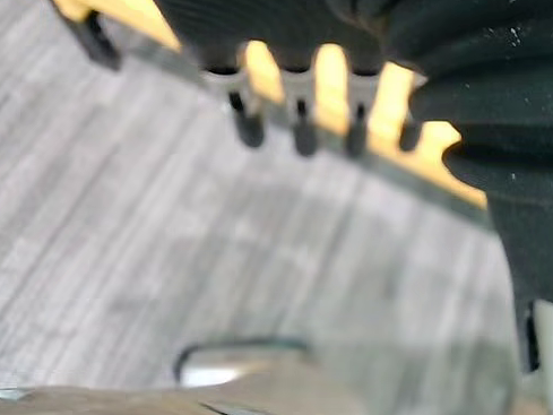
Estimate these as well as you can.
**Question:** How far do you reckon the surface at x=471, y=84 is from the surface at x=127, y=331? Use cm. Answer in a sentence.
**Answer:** The vector from the surface at x=471, y=84 to the surface at x=127, y=331 has a length of 53.7cm.

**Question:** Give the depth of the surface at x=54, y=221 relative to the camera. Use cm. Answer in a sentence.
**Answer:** The distance between the lens and the surface at x=54, y=221 is 53.5cm.

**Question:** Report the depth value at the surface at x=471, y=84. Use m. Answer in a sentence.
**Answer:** The surface at x=471, y=84 sits 0.057m from the camera.

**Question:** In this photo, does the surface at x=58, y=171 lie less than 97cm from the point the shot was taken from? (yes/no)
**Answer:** yes

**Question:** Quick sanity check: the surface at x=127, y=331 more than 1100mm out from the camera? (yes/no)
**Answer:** no

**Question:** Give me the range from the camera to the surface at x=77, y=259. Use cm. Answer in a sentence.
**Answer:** Relative to the camera, the surface at x=77, y=259 sits at a depth of 52.1cm.

